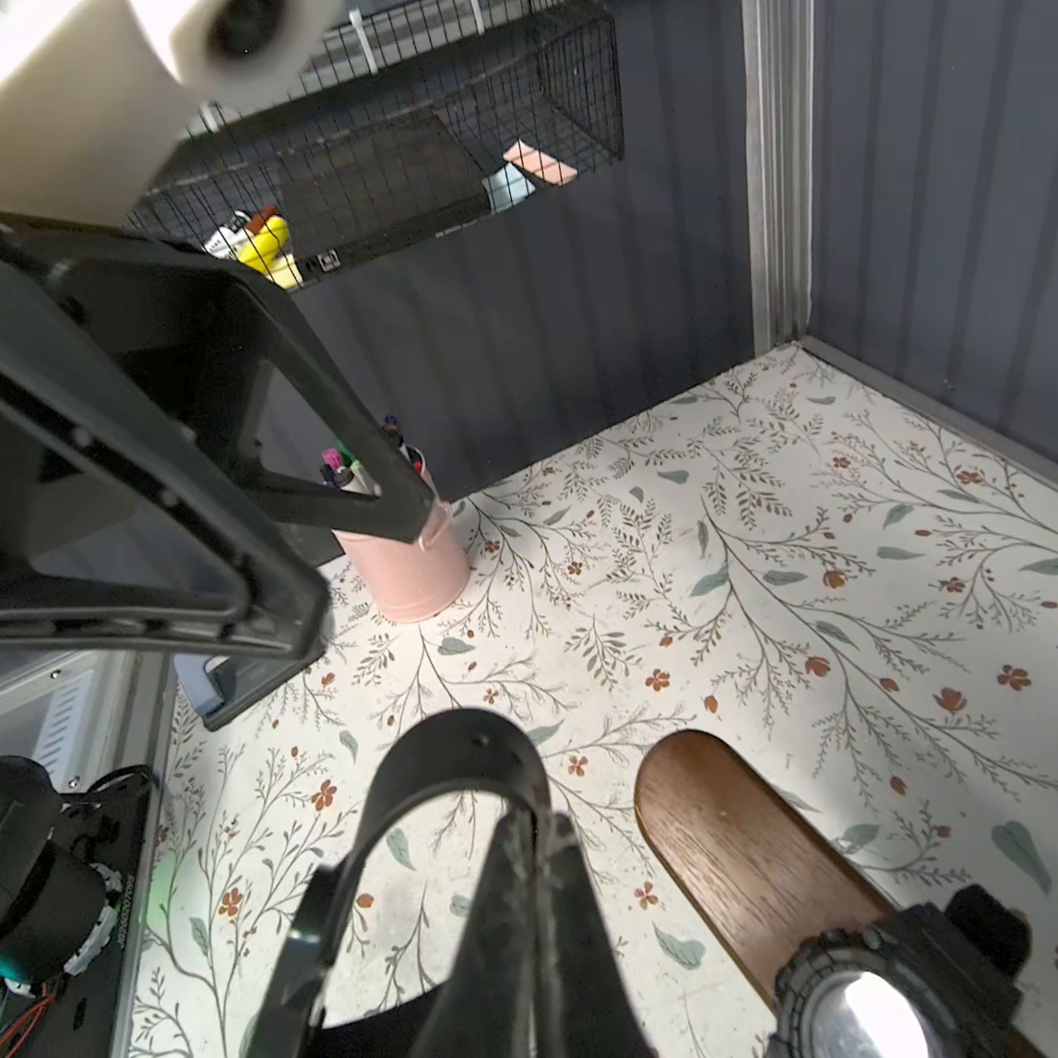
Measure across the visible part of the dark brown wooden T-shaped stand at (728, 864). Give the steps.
Real size ≈ 4.6 cm
Edge pixels: (687, 898), (795, 812)
Size in the image = sqrt((795 - 687)^2 + (898 - 812)^2) = 138 px
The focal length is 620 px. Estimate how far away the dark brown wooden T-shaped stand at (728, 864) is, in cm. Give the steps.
Distance from the camera = focal length * real size / size in the image = 620 * 4.6 / 138 = 20.7 cm
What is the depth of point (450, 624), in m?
0.526
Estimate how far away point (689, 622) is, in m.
0.467
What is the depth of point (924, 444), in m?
0.532
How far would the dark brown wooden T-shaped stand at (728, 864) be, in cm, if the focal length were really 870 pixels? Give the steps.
Distance from the camera = focal length * real size / size in the image = 870 * 4.6 / 138 = 29.0 cm
